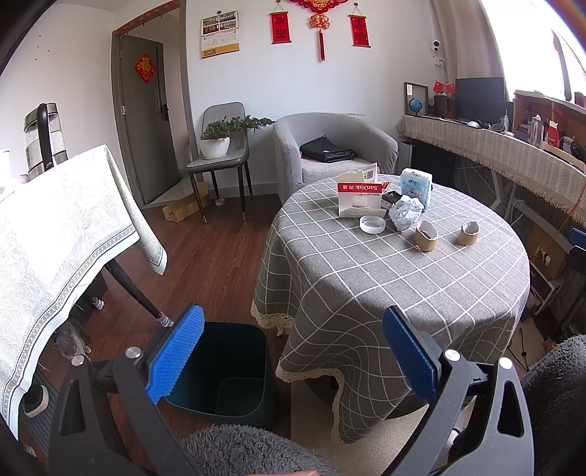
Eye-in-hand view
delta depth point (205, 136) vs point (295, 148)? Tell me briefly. Relative to point (295, 148), point (205, 136) is further back by 20.5 cm.
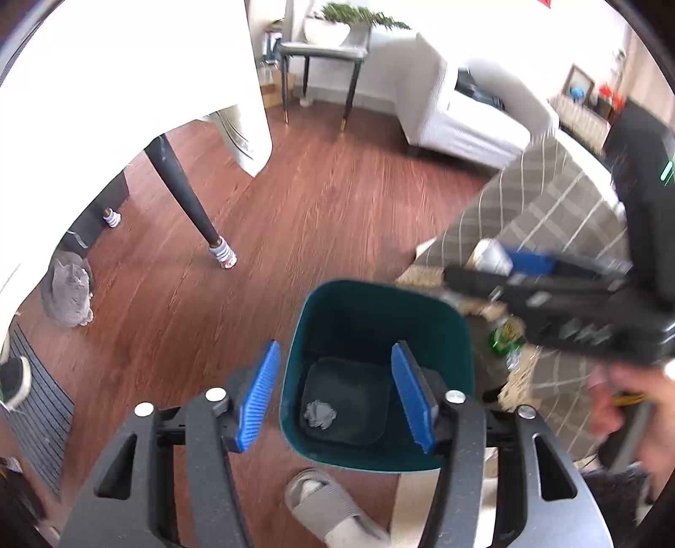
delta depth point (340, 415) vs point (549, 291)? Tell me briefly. Relative to point (549, 291), point (340, 415) is further back by 38.0 cm.
